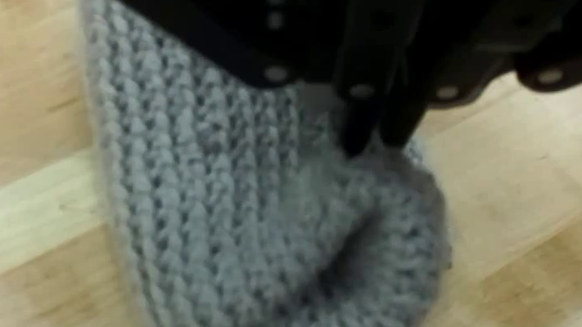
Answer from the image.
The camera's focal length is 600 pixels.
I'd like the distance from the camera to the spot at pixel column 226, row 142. Roughly 159mm
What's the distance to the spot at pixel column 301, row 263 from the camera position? Roughly 149mm
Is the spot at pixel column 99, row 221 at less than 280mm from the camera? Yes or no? Yes
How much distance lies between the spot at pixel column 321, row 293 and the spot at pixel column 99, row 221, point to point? Roughly 73mm
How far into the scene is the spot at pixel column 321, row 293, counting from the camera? Roughly 154mm
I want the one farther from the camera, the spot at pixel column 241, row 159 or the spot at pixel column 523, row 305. The spot at pixel column 523, row 305
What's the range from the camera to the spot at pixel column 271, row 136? Roughly 159mm
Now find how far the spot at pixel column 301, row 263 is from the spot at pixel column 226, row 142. Roughly 38mm
